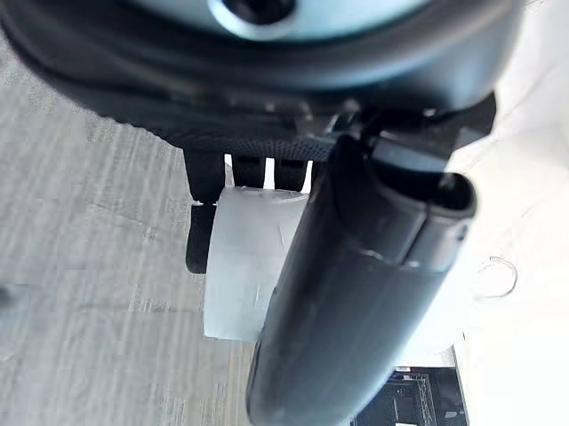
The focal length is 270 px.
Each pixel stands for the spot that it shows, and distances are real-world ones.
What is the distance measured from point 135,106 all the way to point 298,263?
45mm

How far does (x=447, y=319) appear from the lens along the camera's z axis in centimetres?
10.8

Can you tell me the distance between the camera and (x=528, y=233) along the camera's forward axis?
1231 millimetres

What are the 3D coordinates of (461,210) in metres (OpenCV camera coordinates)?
(0.030, -0.002, 0.050)

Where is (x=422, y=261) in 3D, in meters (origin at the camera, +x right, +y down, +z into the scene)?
(0.023, 0.007, 0.050)

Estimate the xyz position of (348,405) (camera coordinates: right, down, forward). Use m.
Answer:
(0.013, 0.045, 0.068)

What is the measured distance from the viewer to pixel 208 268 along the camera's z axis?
0.101m

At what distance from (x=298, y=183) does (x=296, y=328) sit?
80mm

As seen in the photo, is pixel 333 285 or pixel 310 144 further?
pixel 310 144

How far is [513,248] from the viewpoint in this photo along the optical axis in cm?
127.8

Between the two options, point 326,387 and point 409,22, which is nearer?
point 409,22

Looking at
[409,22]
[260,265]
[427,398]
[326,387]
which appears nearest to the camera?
[409,22]

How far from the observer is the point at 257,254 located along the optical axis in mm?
100

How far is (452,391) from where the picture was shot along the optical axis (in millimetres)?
1065

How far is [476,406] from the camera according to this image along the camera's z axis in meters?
1.114

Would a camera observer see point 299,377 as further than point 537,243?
No

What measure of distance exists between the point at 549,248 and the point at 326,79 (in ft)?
5.158

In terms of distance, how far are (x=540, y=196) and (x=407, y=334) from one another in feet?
5.121

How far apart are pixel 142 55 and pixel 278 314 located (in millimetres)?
58

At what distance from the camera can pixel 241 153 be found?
0.092 m

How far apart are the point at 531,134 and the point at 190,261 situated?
162.9 centimetres

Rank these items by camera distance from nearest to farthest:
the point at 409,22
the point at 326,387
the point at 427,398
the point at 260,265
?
the point at 409,22 → the point at 326,387 → the point at 260,265 → the point at 427,398

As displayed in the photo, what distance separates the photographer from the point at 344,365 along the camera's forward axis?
0.061 m
